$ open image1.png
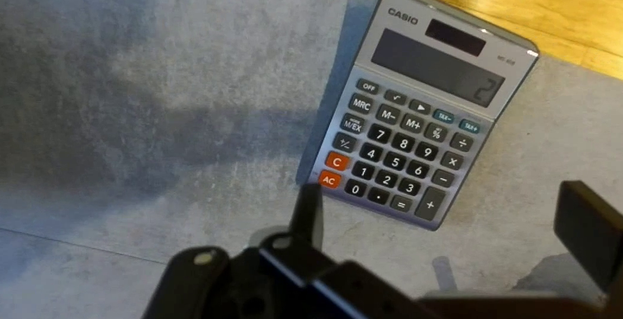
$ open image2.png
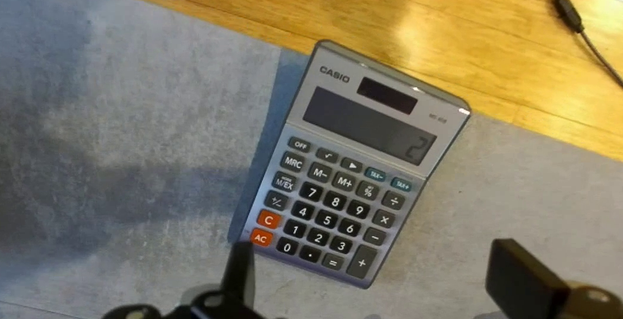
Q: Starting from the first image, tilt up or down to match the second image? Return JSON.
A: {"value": "up"}
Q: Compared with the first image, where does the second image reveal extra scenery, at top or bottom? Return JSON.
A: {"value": "top"}
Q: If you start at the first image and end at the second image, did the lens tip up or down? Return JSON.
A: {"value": "up"}
